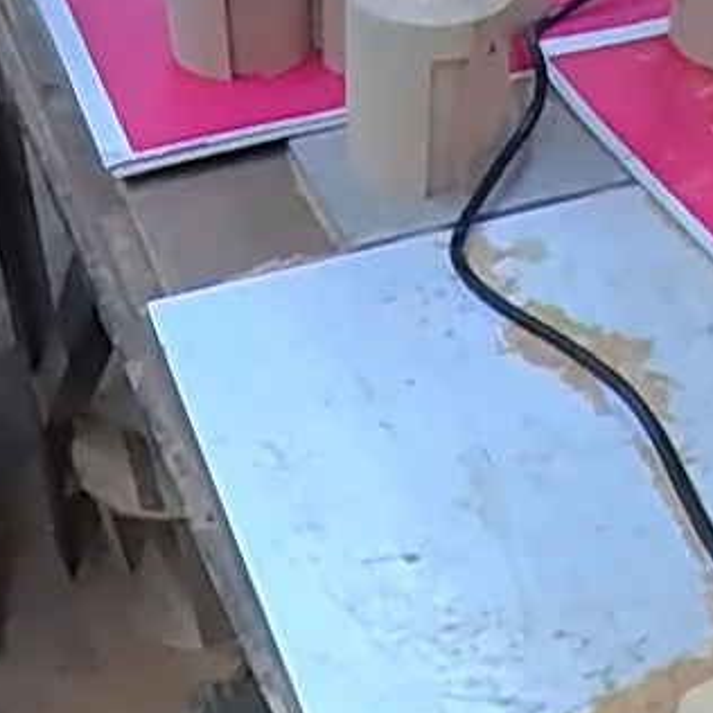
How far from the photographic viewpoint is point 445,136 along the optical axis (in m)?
0.65

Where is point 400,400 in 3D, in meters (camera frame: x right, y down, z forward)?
(0.018, 0.018, 0.561)

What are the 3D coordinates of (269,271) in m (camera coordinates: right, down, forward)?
(-0.040, -0.040, 0.628)

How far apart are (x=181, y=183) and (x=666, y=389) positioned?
27.8cm

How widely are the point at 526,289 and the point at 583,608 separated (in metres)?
0.18

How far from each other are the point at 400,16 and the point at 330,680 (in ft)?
1.02

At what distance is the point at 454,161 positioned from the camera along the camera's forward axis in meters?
0.65

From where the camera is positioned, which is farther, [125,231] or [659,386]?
[125,231]

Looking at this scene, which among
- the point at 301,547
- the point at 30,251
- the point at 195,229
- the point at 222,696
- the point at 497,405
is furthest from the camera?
the point at 222,696

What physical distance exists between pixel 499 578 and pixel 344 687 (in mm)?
70

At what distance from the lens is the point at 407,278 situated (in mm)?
617

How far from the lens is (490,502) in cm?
52.0

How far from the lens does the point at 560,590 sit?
19.16 inches

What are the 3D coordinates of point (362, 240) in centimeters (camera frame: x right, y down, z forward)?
(0.3, -5.6, 64.2)

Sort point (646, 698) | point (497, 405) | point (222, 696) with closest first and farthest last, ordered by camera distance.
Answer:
point (646, 698) → point (497, 405) → point (222, 696)

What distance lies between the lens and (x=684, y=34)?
2.505 ft

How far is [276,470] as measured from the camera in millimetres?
528

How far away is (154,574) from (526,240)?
809 millimetres

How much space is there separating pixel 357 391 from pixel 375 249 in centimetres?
10.2

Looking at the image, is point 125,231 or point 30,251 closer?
point 125,231

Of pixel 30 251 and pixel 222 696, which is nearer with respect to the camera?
pixel 30 251

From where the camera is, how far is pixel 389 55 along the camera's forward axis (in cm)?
62.9

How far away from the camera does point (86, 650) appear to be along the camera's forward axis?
128.9 cm
